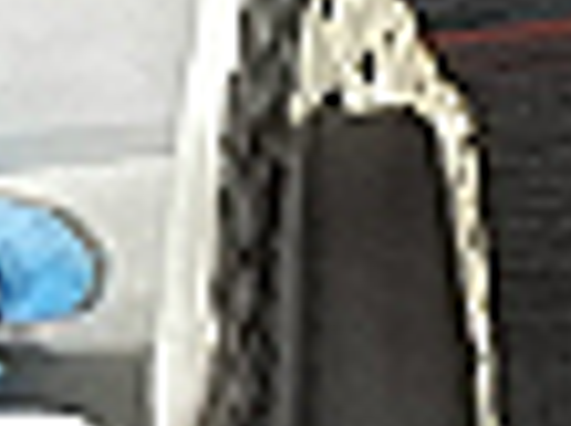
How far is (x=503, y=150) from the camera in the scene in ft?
1.68

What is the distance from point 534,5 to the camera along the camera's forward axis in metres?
0.52

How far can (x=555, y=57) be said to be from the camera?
1.671 feet

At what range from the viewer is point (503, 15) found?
0.52 meters
